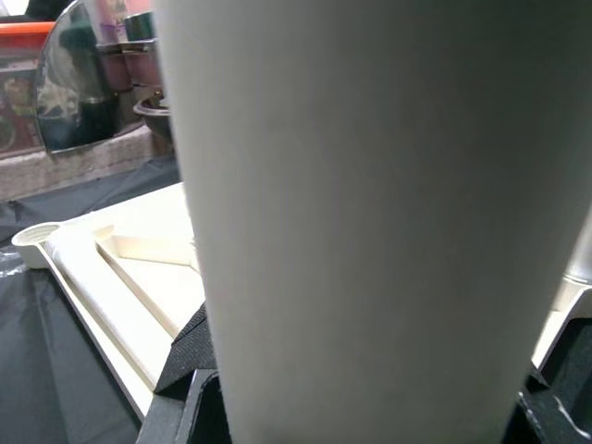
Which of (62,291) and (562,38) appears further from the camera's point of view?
(62,291)

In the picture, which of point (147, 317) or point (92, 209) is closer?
point (147, 317)

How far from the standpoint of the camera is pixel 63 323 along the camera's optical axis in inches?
14.48

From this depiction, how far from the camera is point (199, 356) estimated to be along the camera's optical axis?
0.07m

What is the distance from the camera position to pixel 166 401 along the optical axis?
0.217 ft

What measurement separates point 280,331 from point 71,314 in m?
0.41

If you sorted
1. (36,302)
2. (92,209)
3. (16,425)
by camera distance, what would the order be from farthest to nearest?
(92,209) → (36,302) → (16,425)

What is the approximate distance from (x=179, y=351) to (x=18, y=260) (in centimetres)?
51.8

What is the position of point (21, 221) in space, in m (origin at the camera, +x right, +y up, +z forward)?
(-0.426, -0.012, 0.582)

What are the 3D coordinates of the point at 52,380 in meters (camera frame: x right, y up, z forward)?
(-0.199, -0.137, 0.306)

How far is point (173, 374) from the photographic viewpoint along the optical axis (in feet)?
0.23

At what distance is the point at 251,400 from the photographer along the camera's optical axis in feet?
0.20

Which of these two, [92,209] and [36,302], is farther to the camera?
[92,209]

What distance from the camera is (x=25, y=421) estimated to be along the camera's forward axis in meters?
0.28

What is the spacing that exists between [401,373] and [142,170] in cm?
75.9

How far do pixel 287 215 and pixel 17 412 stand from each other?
0.35 m

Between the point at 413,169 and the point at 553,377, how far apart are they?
313 millimetres

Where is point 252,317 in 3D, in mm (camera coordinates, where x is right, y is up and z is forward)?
(-6, -15, 53)

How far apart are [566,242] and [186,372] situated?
6.3 centimetres

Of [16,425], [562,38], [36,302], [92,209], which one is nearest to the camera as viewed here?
[562,38]

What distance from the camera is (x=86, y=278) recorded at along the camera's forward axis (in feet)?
1.22

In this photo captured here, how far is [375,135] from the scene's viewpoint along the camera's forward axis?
3.9 cm

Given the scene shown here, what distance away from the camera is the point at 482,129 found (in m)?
0.04
